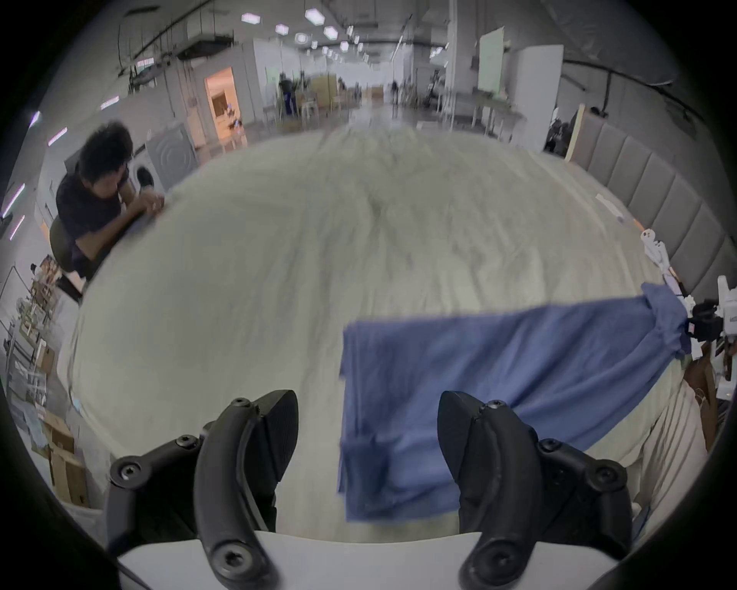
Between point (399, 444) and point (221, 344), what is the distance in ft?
0.640

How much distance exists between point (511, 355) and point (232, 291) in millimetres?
309

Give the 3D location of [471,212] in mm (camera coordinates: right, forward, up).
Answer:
(163, 306, 133)

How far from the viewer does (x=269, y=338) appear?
197 millimetres

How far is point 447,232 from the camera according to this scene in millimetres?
274

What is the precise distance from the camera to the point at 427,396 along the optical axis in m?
0.161

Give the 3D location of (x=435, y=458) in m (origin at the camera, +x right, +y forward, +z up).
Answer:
(0.051, 0.133, -0.124)

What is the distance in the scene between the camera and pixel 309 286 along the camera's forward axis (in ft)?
0.758

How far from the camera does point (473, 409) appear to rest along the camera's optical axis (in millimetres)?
78

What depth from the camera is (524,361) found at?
166 millimetres

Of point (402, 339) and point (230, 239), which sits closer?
point (402, 339)

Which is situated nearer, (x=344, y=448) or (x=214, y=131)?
(x=344, y=448)

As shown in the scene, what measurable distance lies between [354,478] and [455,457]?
0.097 meters

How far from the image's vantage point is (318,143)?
0.595m

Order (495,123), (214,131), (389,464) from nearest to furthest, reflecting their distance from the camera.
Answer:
(389,464), (495,123), (214,131)

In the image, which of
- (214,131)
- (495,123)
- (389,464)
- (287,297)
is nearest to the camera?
(389,464)

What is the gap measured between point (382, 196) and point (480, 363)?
0.942 feet

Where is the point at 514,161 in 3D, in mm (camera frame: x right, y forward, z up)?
(467, 510, 430)

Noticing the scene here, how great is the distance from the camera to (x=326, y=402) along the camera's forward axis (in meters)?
0.165

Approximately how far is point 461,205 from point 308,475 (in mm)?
396

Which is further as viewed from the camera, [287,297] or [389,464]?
[287,297]

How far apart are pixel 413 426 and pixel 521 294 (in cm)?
18.6

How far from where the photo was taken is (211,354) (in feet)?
0.608
